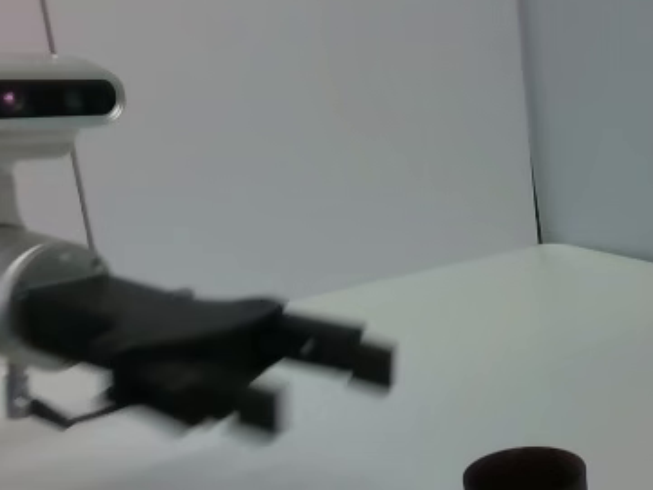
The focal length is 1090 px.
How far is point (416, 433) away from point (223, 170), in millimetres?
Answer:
~378 millimetres
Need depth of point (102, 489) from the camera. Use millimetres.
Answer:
~576 millimetres
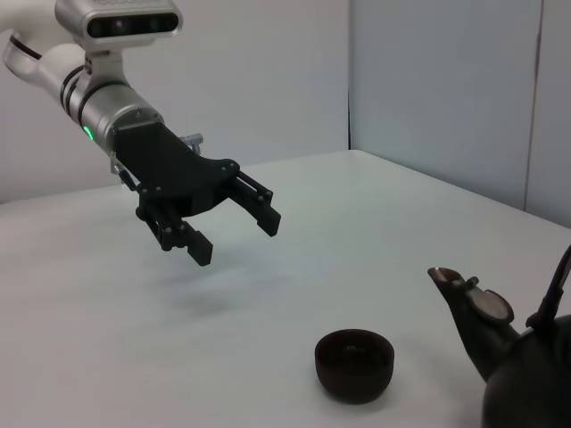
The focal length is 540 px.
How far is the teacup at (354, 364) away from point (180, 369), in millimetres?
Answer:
~124 millimetres
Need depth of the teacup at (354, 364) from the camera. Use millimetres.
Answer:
~364 millimetres
